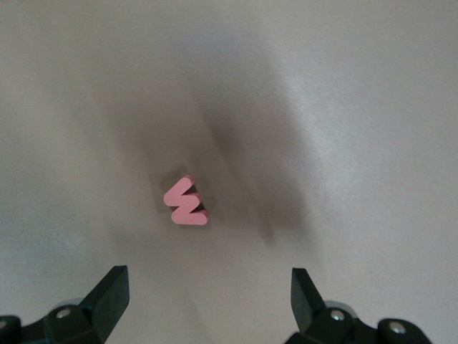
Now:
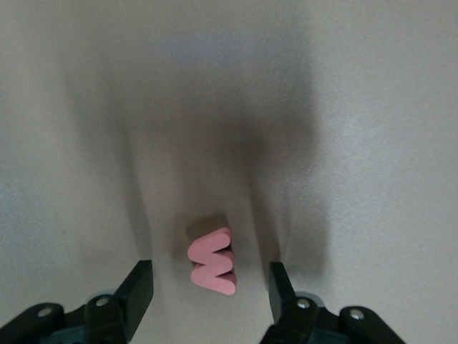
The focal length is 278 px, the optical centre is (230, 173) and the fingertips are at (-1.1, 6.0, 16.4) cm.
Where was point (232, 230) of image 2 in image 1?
[193, 175]
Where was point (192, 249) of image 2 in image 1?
[166, 197]
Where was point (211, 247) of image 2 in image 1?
[180, 191]
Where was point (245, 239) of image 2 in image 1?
[205, 180]
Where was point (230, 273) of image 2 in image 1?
[201, 208]
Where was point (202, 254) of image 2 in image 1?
[174, 198]
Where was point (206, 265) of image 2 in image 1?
[180, 206]
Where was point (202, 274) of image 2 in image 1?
[178, 214]
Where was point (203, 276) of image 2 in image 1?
[180, 216]
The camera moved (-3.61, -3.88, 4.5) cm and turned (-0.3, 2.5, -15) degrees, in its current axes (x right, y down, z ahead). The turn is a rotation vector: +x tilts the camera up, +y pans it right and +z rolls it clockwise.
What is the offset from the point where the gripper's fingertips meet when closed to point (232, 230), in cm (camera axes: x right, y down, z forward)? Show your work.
Same point in image 1: (193, 175)
Lens distortion: small
With the camera's turn undone = (193, 175) rotated by (0.3, -2.5, 15) degrees = (182, 162)
Shift in y = 162 - 230 = -68 px
Pixels from centre = 162 - 173 = -11 px
Depth = (focal length * move down - pixels from centre * move ahead) / shift = (278 * (-3.88) - (-11) * 4.5) / (-68) = (-1078.64 - (-49.5)) / (-68) = -1029.14 / (-68) = 15.1 cm
Right of the camera = (x - centre x) * depth / focal length = (232 - 230) * 15.1 / 278 = 0.1 cm
Down from the camera = (y - centre y) * depth / focal length = (230 - 173) * 15.1 / 278 = 3.1 cm
Offset = (right, down, depth) - fingertips = (0.1, 3.1, 15.1) - (-1.1, 6.0, 16.4) = (1.2, -2.9, -1.3) cm
Between the fingers? no
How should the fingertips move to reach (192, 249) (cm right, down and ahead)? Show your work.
Same point in image 1: (166, 197)
Lens distortion: small
With the camera's turn undone = (166, 197) rotated by (0.3, -2.5, 15) degrees = (149, 177)
Shift in y = 177 - 249 = -72 px
Pixels from centre = 177 - 173 = 4 px
Depth = (focal length * move down - pixels from centre * move ahead) / shift = (278 * (-3.88) - 4 * 4.5) / (-72) = (-1078.64 - 18) / (-72) = -1096.64 / (-72) = 15.2 cm
Right of the camera = (x - centre x) * depth / focal length = (192 - 230) * 15.2 / 278 = -2.1 cm
Down from the camera = (y - centre y) * depth / focal length = (249 - 173) * 15.2 / 278 = 4.2 cm
Offset = (right, down, depth) - fingertips = (-2.1, 4.2, 15.2) - (-1.1, 6.0, 16.4) = (-1.0, -1.8, -1.2) cm
Between the fingers? no
